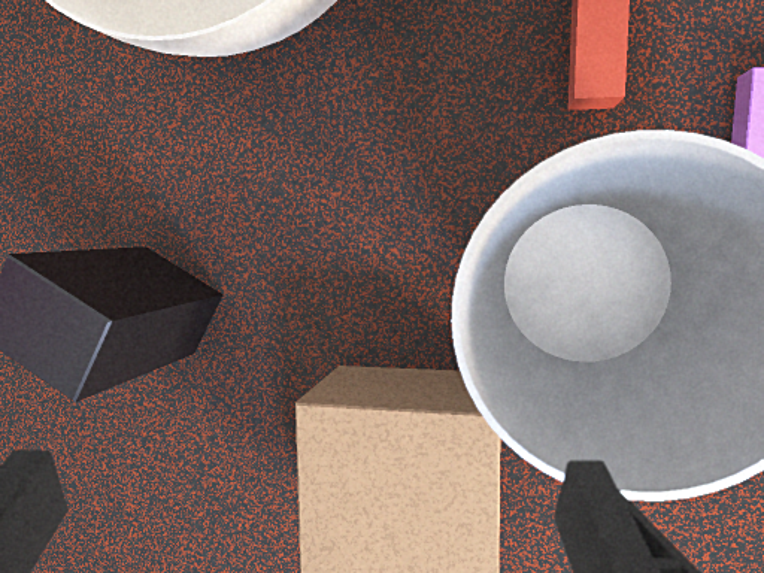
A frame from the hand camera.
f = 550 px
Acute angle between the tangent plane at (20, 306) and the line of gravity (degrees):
90
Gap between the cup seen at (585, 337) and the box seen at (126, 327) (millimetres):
114
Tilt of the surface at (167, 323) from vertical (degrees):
0
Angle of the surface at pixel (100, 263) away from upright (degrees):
0
